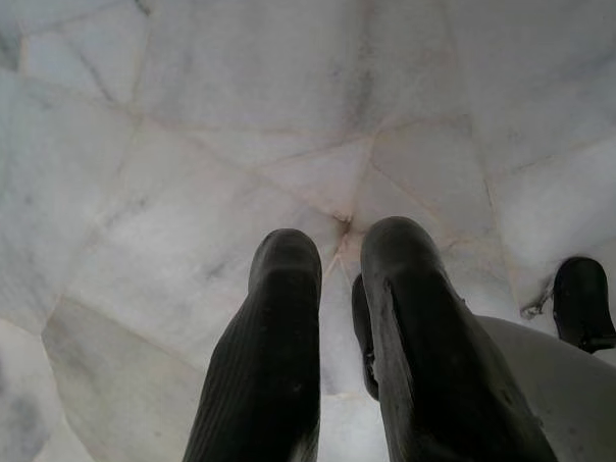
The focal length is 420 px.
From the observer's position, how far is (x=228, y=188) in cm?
63.5

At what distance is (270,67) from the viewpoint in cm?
61.5

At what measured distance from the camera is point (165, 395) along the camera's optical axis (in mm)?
669

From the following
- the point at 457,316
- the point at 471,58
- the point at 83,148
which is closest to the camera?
the point at 457,316

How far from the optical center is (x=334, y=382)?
64.3 cm

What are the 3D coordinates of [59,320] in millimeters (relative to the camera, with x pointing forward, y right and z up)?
(678, -404, -146)

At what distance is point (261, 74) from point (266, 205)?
0.195 meters

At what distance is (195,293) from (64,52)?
42.5cm

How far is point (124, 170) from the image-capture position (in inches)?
25.56

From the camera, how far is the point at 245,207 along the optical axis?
0.635 m

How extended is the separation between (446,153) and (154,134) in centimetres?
44.1

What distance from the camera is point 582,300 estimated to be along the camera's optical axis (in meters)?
0.577

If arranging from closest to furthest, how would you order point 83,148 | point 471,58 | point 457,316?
point 457,316 → point 471,58 → point 83,148

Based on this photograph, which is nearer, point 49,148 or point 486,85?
point 486,85

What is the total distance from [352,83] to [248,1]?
197 millimetres

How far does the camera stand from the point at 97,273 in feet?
2.188

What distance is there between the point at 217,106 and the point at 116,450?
579mm

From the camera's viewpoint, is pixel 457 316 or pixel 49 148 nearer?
pixel 457 316

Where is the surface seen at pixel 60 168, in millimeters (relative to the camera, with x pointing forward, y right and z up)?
(659, -393, 99)

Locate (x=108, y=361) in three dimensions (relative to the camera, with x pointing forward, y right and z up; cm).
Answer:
(67.5, -32.3, -21.2)

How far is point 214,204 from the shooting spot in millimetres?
639

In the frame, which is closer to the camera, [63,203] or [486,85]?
[486,85]

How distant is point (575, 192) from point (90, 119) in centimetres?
73.7
